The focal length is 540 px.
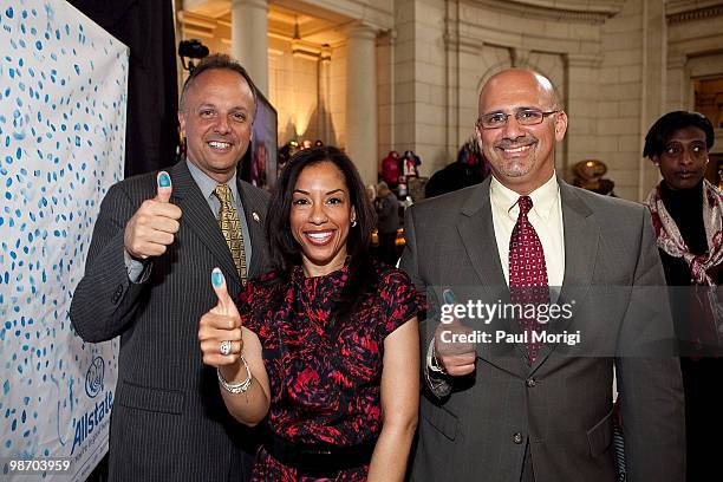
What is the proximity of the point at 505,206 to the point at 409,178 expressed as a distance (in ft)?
26.8

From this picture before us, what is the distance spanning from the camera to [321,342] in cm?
157

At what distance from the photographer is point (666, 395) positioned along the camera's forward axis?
5.41ft

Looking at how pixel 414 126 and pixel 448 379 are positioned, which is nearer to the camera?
pixel 448 379

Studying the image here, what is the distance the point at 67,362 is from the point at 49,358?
5.3 inches

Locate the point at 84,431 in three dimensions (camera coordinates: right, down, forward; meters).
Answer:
(-0.99, 0.68, 1.92)

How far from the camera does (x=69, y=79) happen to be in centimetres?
175

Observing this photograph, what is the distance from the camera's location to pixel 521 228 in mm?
1700

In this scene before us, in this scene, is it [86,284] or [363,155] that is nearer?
[86,284]

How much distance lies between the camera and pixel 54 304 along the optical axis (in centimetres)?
168

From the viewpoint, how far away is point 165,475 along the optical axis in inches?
67.6

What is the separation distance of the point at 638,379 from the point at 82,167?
1.96 m

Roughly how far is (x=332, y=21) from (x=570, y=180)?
6618 mm

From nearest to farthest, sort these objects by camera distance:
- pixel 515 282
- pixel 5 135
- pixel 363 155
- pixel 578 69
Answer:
pixel 5 135, pixel 515 282, pixel 363 155, pixel 578 69

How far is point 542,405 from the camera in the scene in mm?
1580

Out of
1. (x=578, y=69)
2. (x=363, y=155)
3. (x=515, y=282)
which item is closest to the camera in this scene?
(x=515, y=282)

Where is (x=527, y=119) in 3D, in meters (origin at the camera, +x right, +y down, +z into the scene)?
(0.53, -0.39, 1.72)

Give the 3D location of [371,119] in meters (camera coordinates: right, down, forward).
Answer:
(0.20, -2.46, 10.86)

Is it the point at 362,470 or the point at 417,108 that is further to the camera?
the point at 417,108

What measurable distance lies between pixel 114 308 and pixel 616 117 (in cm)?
1374

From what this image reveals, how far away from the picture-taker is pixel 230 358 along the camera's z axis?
1257 mm

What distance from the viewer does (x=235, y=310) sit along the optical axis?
126 centimetres

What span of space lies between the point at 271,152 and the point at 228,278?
3.86 m
